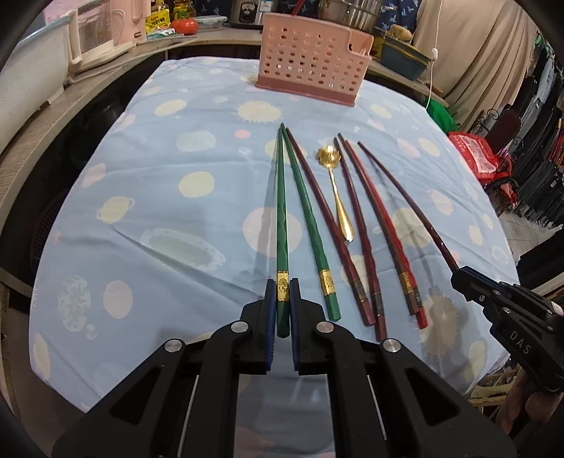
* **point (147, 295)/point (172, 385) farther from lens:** point (147, 295)
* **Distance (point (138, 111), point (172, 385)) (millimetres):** 368
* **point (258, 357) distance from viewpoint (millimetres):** 62
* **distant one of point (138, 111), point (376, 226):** point (138, 111)
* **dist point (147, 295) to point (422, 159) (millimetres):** 400
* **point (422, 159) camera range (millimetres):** 288
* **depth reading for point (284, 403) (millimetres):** 110
